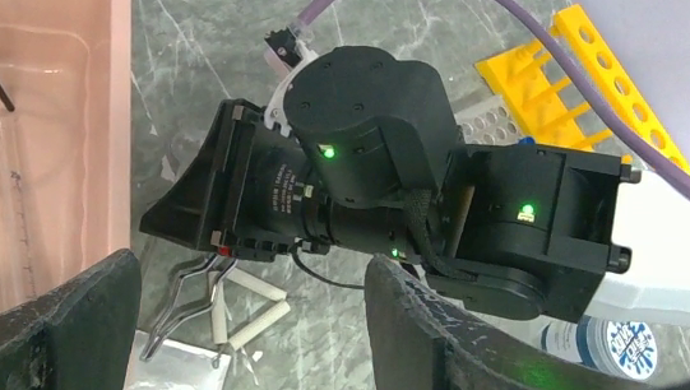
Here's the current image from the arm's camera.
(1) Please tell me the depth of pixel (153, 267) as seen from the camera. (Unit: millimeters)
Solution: approx. 404 mm
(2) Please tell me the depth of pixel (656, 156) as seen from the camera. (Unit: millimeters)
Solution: approx. 276 mm
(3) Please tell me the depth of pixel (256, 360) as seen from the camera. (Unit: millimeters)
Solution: approx. 419 mm
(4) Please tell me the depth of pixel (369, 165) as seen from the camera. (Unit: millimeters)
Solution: approx. 256 mm
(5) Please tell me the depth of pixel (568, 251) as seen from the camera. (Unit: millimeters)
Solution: approx. 258 mm
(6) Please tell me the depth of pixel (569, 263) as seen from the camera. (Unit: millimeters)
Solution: approx. 256 mm
